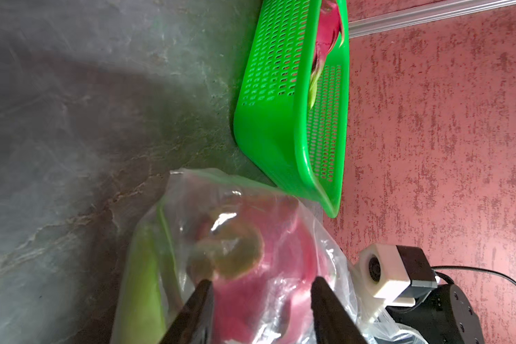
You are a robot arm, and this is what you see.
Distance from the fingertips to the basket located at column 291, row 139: 135 mm.
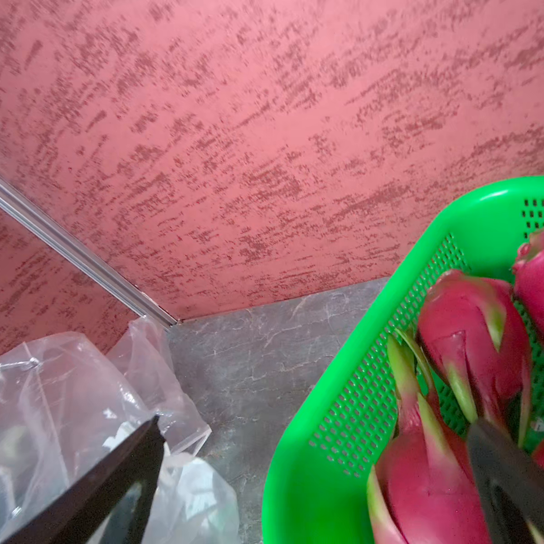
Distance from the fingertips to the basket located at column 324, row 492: 209 mm.
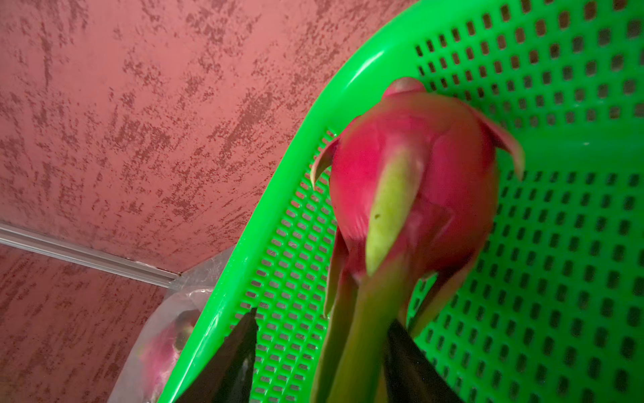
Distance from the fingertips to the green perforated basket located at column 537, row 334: 103 mm.
